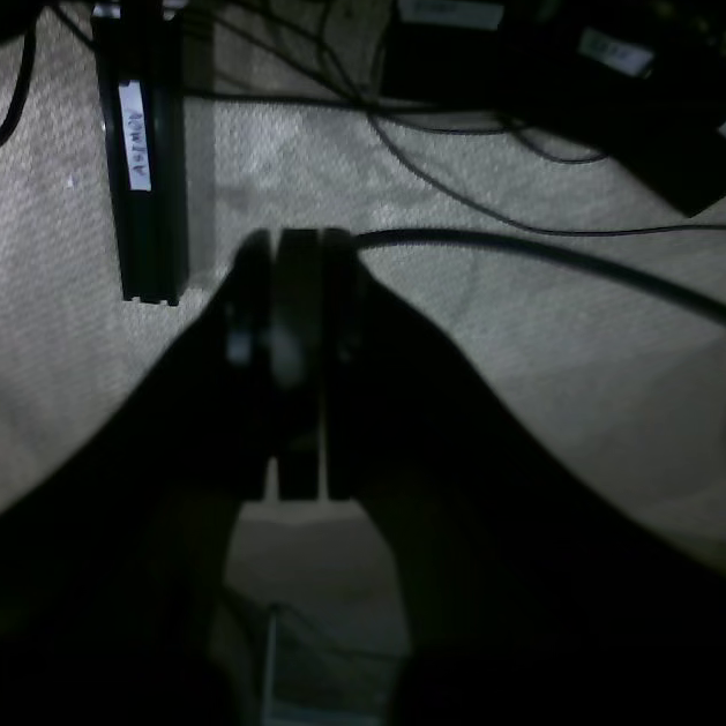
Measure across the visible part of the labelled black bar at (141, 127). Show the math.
Real span ~ 6.8 cm
Opposite edges: (104, 129), (182, 126)
Span in pixels = sqrt((182 - 104)**2 + (129 - 126)**2) = 78 px
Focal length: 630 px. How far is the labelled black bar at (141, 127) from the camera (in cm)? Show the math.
Depth = focal length * real span / span in pixels = 630 * 6.8 / 78 = 54.9 cm
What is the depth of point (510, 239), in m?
0.68
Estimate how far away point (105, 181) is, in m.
0.63
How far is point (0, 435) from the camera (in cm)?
87.1
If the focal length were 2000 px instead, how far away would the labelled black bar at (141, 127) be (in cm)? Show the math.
Depth = focal length * real span / span in pixels = 2000 * 6.8 / 78 = 174.4 cm
